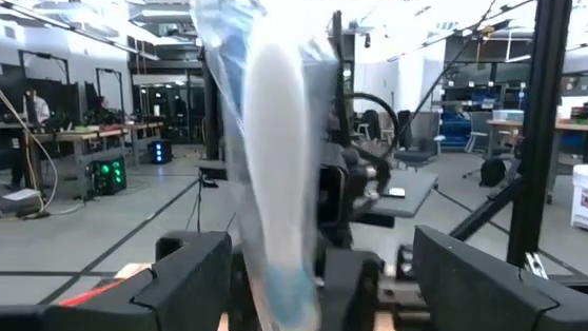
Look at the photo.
At what distance from the camera does the point at (522, 27) appear (centimeters)? -> 537
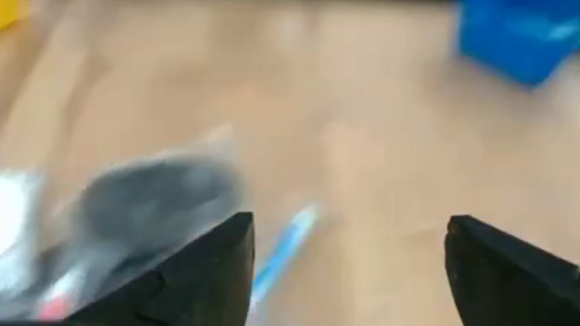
At what distance from the camera does the point at (58, 155) appear (centimeters)? -> 31
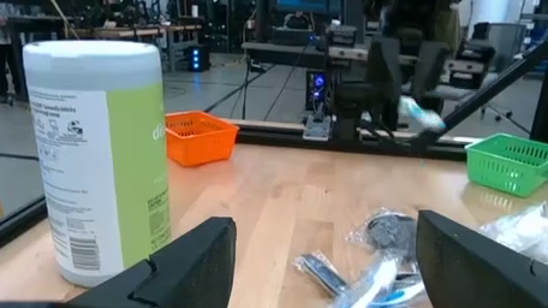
At what distance from the camera does the point at (353, 240) appear (centimeters)? -> 45
